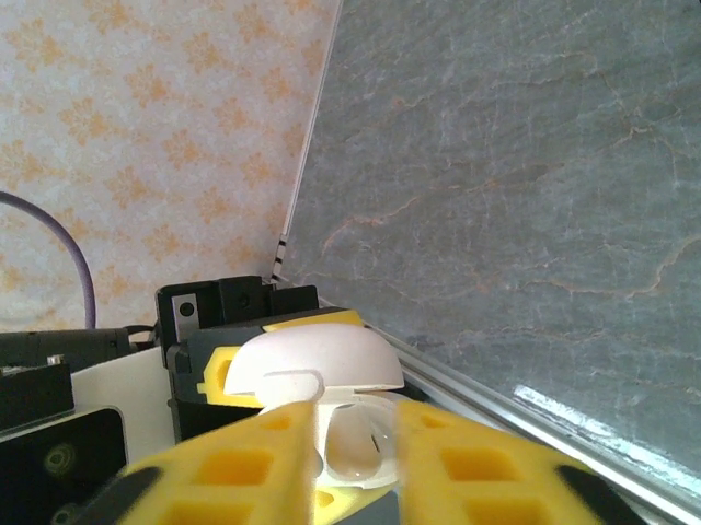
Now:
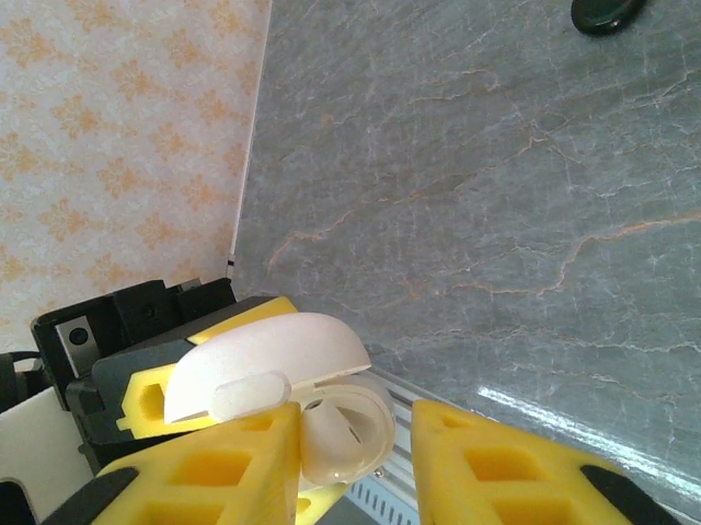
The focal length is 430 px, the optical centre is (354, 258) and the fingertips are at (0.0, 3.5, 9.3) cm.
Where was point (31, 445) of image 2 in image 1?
[134, 389]
